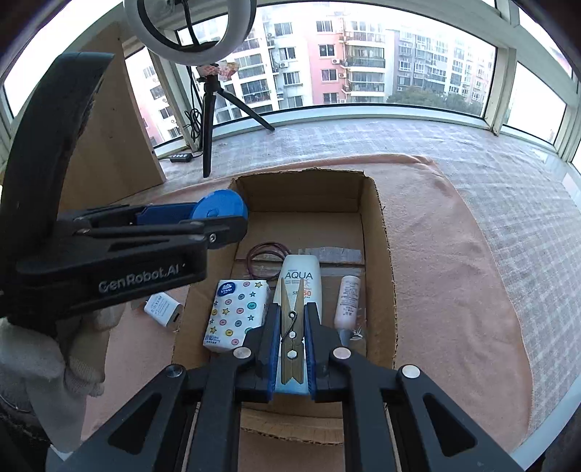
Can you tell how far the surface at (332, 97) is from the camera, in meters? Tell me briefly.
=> The z-distance from the camera to the surface at (332, 97) is 0.450 meters.
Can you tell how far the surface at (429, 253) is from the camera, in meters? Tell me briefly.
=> The z-distance from the camera to the surface at (429, 253) is 0.239 meters.
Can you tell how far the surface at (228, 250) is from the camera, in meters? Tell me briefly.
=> The z-distance from the camera to the surface at (228, 250) is 0.256 meters.
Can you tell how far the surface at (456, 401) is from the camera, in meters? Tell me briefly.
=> The z-distance from the camera to the surface at (456, 401) is 0.142 meters.
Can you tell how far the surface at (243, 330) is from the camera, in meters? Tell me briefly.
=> The z-distance from the camera to the surface at (243, 330) is 0.186 meters.
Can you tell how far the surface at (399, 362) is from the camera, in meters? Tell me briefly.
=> The z-distance from the camera to the surface at (399, 362) is 0.181 meters.
